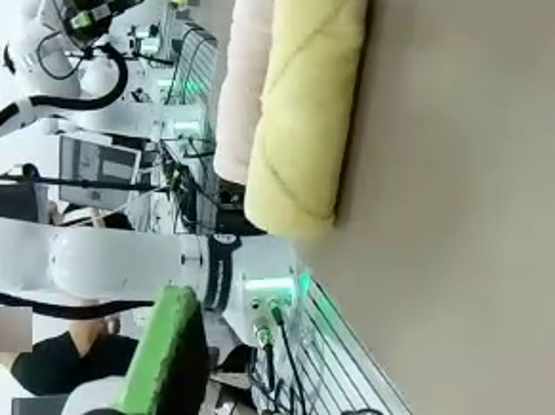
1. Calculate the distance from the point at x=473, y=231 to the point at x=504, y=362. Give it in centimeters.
Roughly 8.1cm
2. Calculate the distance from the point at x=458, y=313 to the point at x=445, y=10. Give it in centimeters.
Roughly 19.9cm
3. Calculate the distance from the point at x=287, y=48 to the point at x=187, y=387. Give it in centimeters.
Roughly 45.1cm
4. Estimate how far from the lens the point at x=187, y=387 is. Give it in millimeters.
Roughly 126mm
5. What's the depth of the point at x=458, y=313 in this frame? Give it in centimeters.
Roughly 40.4cm
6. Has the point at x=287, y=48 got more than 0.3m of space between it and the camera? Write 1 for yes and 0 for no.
1
